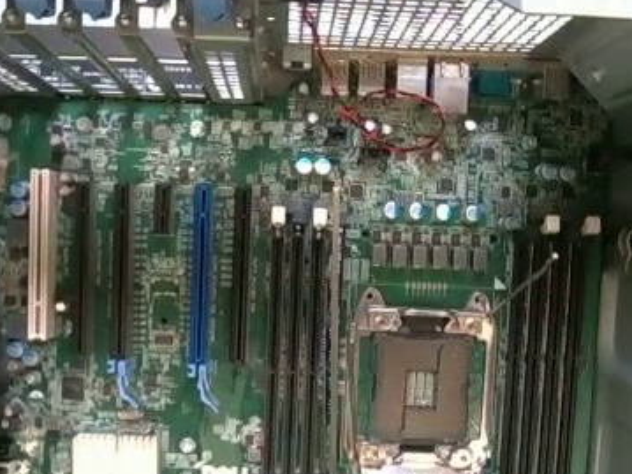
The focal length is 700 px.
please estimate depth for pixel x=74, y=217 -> 35.0 centimeters
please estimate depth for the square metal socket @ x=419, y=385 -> 36.2 centimeters
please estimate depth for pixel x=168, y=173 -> 35.7 centimeters
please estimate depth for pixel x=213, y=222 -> 35.7 centimeters
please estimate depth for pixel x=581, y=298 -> 36.8 centimeters
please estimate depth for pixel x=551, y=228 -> 35.3 centimeters
